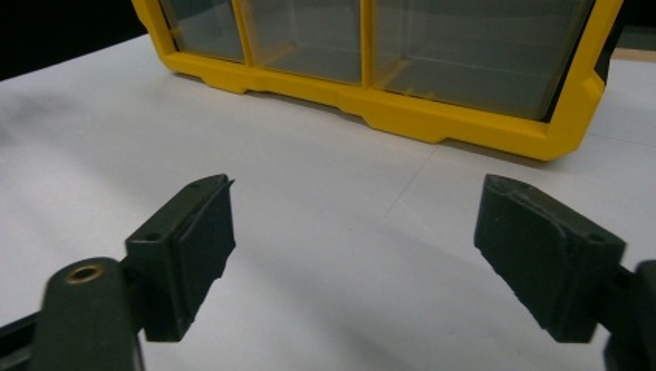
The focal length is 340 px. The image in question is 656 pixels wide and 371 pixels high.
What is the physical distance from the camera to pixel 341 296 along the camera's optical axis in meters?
0.15

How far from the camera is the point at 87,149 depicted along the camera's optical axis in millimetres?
267

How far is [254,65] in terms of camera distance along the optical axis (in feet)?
0.99

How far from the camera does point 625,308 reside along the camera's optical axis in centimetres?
6.0

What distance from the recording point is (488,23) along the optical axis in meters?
0.18

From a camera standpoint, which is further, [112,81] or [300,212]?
[112,81]

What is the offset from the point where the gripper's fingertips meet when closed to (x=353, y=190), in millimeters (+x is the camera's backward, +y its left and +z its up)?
(-90, -7, 3)

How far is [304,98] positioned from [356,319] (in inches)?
7.57

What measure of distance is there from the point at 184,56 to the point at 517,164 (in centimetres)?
32.6

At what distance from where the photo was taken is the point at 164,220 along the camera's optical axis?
2.87 inches

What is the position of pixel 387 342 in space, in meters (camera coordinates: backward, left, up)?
(-0.131, -0.024, -0.061)

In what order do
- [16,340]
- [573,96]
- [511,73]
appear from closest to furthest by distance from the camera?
[16,340], [573,96], [511,73]

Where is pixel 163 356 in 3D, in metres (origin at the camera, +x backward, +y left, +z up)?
(-0.134, 0.066, -0.069)

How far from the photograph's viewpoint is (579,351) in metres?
0.12

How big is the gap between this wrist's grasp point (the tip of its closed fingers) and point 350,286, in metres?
0.06

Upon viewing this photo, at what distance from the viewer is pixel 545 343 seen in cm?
12.5

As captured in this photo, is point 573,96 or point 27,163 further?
point 27,163

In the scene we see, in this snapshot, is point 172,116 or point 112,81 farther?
point 112,81

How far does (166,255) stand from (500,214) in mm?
80

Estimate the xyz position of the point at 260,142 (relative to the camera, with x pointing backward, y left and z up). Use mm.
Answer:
(-252, 50, 32)

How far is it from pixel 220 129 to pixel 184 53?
0.14 meters

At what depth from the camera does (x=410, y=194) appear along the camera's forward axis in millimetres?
195

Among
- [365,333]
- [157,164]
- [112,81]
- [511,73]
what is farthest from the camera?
[112,81]

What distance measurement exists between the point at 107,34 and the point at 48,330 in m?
1.26

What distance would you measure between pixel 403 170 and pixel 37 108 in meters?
0.37

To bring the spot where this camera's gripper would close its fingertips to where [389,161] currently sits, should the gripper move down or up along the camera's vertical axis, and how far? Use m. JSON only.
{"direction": "up", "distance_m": 0.022}

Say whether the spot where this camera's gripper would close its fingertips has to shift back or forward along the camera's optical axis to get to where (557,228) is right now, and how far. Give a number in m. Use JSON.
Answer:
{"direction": "back", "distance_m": 0.043}
